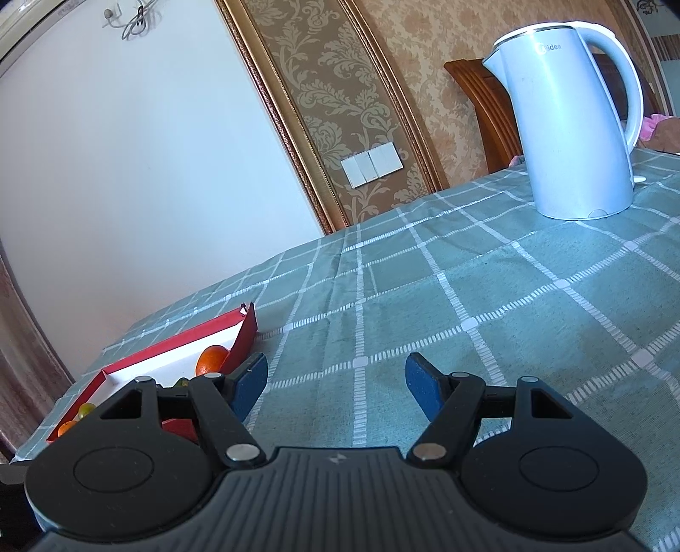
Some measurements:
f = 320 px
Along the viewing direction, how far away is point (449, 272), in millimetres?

320 millimetres

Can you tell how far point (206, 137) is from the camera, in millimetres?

867 millimetres

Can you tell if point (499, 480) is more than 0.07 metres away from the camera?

no

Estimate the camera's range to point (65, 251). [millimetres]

850 millimetres

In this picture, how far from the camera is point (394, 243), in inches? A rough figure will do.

19 inches

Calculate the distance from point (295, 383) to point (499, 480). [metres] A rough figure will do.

0.23 metres

